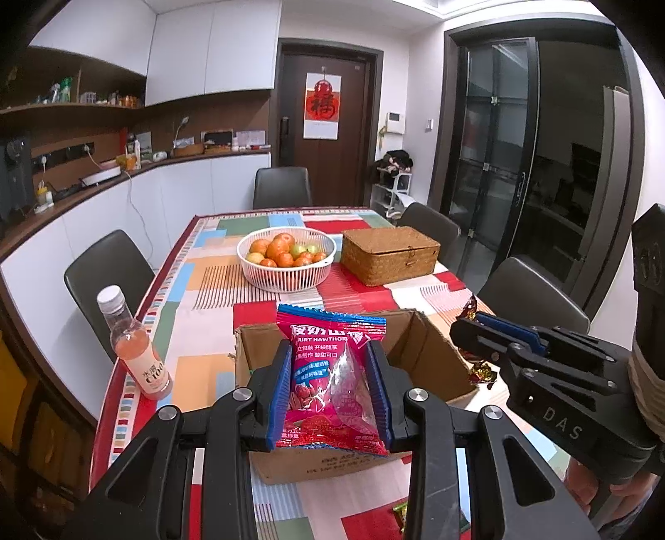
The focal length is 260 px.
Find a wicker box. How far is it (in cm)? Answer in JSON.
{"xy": [379, 256], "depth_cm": 59.9}
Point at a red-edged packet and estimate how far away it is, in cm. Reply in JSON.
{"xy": [328, 411], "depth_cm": 9.9}
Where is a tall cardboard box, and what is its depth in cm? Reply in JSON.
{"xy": [414, 345], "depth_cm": 33.6}
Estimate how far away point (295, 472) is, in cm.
21.4
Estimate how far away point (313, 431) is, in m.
0.096
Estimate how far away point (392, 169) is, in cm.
204.1
